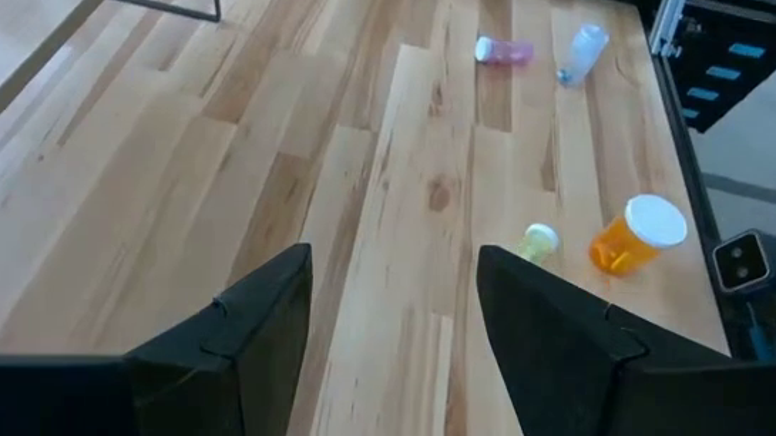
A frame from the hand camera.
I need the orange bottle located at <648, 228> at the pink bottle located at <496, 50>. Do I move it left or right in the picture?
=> left
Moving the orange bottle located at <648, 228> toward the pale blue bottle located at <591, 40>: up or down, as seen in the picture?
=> up
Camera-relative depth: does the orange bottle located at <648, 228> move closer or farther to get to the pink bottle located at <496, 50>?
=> farther
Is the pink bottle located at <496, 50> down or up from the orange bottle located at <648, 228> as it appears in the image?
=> up
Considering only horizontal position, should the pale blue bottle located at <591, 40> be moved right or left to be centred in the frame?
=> left
